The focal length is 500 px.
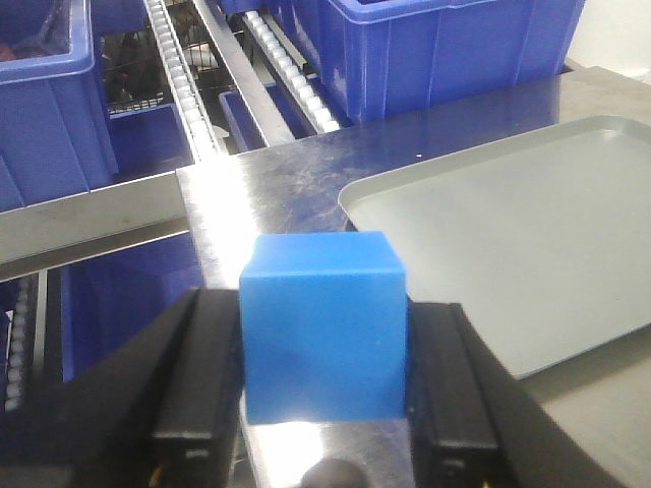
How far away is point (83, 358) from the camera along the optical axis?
86.8 cm

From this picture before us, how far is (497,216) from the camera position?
443mm

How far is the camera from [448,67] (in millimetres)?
610

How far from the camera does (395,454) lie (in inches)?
10.94

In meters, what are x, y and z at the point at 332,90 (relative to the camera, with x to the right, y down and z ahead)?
(0.028, -0.179, 0.677)

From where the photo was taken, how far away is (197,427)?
0.080m

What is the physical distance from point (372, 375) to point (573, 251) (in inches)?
13.94

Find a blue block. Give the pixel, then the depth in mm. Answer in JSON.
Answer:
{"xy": [323, 326], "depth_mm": 106}

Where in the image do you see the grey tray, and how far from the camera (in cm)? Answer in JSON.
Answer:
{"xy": [510, 233], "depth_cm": 42.4}

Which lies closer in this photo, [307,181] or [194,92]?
[307,181]

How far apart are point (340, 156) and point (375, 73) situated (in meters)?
0.114

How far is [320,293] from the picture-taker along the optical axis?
0.341ft

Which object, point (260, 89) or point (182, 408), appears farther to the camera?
point (260, 89)

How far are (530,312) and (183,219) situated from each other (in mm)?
410

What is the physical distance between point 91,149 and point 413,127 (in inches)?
13.80

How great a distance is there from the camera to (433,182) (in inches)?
19.21

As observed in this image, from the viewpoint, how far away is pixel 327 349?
0.107 meters

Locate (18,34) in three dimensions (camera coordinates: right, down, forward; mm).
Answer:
(-439, -290, 776)
